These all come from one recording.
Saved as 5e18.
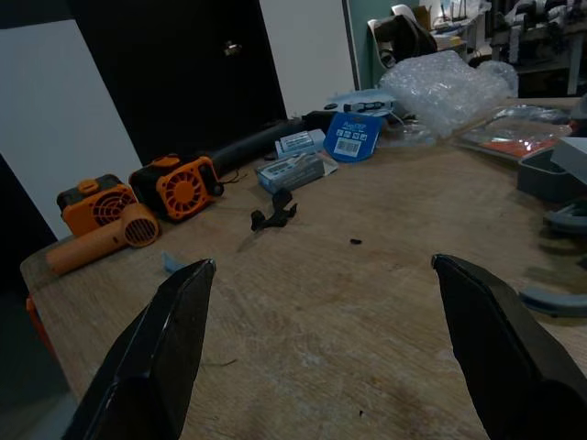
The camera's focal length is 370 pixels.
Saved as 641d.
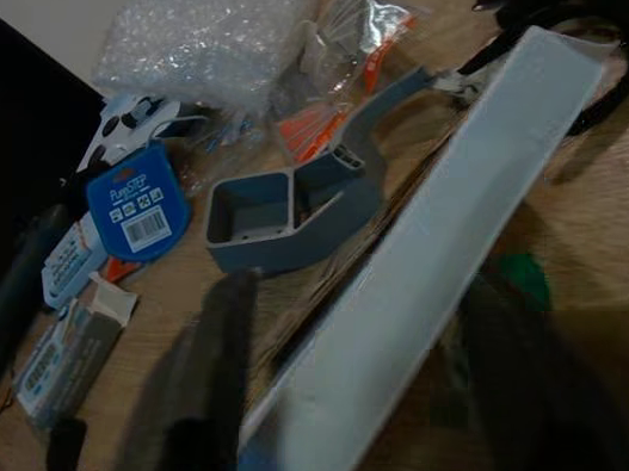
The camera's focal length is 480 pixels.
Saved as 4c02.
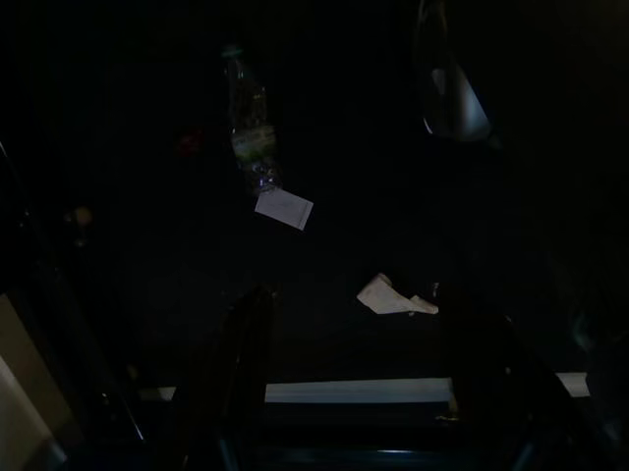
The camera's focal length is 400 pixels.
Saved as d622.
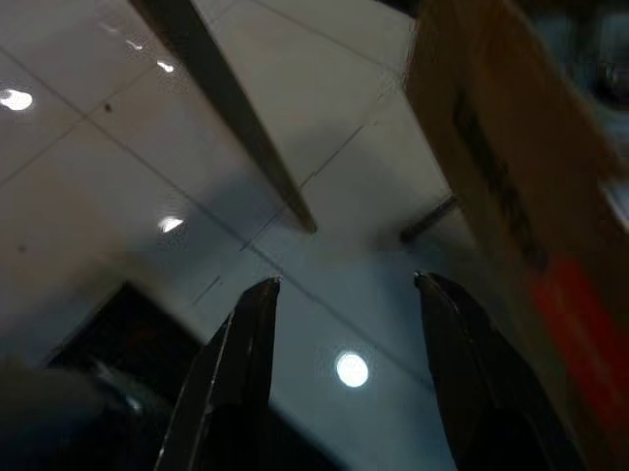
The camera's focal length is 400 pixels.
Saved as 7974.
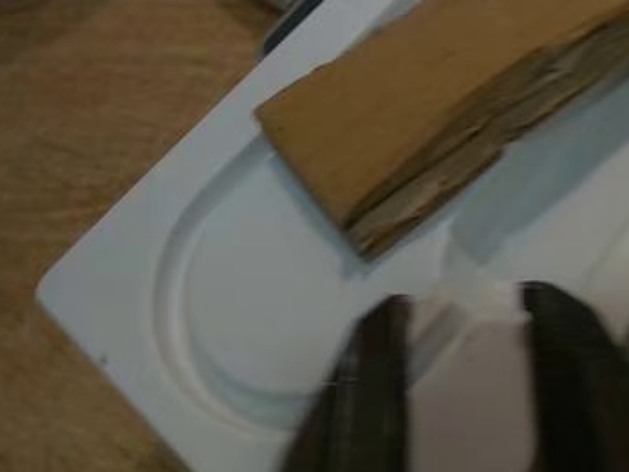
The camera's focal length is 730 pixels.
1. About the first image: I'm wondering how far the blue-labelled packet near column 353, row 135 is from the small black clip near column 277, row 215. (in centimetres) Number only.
19.3
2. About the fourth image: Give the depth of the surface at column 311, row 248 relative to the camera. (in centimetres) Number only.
91.0
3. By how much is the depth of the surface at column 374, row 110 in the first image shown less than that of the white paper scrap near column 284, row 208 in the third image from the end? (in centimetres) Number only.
10.1
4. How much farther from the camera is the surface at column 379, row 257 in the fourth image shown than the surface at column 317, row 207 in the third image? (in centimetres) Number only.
24.4
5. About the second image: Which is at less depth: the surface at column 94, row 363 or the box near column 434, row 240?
box near column 434, row 240
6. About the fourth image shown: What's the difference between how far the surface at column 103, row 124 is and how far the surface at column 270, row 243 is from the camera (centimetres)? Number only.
17.0
